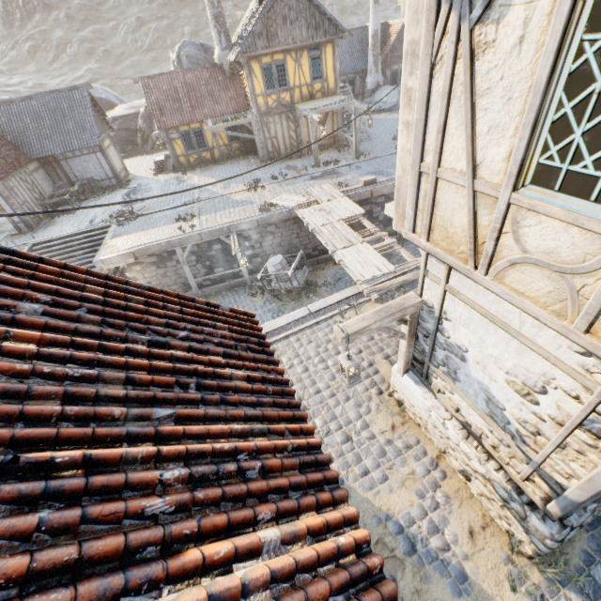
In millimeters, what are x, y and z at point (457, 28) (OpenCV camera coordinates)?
(1355, -2341, 2588)

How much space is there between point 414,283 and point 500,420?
5.79m

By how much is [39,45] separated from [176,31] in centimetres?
2826

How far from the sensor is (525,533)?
4355 millimetres

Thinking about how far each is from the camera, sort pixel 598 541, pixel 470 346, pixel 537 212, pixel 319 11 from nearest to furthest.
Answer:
pixel 537 212 → pixel 470 346 → pixel 598 541 → pixel 319 11

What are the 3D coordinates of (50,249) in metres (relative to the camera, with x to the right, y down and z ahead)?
(-13.83, -2.83, 16.61)

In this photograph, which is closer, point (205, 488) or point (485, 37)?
point (205, 488)

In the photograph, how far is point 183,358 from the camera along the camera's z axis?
329 centimetres

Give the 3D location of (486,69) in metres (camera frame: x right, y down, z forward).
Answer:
(1.58, -1.95, 2.54)

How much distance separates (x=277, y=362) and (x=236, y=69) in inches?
975

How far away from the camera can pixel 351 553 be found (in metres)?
2.50

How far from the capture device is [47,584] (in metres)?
1.48

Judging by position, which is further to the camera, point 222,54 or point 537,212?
point 222,54

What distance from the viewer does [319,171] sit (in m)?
18.4

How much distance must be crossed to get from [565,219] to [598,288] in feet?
1.98

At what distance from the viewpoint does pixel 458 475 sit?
217 inches

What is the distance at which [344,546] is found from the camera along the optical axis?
2.47 meters

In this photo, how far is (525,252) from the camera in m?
2.84

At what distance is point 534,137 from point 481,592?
5952mm

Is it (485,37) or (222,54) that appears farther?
(222,54)

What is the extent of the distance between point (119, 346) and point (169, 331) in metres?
0.64

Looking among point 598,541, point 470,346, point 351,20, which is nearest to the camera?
point 470,346

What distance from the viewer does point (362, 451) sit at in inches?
239
